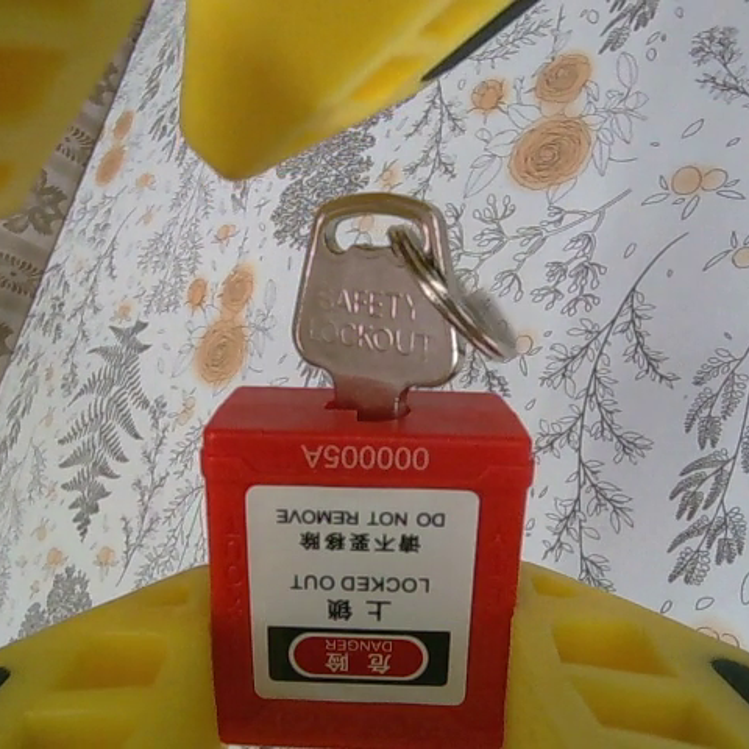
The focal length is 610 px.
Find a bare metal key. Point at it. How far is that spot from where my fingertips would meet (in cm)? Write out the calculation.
Where the fingertips would meet: at (358, 597), depth ≈ 9.4 cm
Bare metal key: at (373, 320), depth ≈ 7.0 cm
Forward = object depth - fingertip depth = 7.0 - 9.4 = -2.4 cm
Right of the fingertips ≈ 0.1 cm
Down from the fingertips ≈ -4.1 cm
Straight-line distance = sqrt(forward^2 + right^2 + down^2) = sqrt((-2.4)^2 + 0.1^2 + (-4.1)^2) = 4.8 cm
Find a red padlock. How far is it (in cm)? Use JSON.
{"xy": [365, 564], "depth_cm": 7.0}
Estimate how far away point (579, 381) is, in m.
0.252
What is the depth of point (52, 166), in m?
0.580
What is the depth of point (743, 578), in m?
0.202
